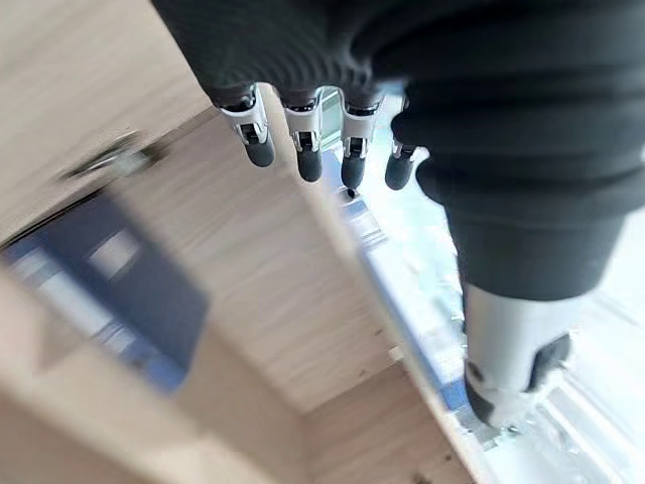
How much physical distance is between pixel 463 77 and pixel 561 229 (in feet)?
0.12

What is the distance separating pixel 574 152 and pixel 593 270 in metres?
0.03

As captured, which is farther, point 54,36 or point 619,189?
point 54,36

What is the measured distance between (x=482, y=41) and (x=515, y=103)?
0.037ft

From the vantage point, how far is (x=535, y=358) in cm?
8.5

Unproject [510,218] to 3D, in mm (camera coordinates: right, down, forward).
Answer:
(37, -9, 63)

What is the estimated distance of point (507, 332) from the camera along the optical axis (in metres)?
0.08

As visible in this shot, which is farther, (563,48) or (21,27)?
(21,27)

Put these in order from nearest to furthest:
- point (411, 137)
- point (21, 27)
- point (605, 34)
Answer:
point (605, 34) < point (411, 137) < point (21, 27)

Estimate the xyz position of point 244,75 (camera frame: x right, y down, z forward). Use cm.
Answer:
(-2.2, -4.9, 8.2)

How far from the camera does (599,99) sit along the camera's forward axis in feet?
0.16

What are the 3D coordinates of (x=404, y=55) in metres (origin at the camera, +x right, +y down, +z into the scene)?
(0.014, -0.038, 0.058)

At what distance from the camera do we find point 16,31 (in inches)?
4.08

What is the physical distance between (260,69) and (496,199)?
0.211 ft

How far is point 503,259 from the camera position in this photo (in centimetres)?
7.0

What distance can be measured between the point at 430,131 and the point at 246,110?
0.09m

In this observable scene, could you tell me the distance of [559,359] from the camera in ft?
0.29

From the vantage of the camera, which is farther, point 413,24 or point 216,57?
point 216,57

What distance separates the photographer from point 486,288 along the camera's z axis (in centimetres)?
7.6

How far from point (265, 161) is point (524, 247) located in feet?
0.45

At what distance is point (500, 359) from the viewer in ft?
0.29

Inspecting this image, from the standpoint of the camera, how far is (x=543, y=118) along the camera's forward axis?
0.168ft

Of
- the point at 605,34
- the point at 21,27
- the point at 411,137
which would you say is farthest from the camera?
the point at 21,27
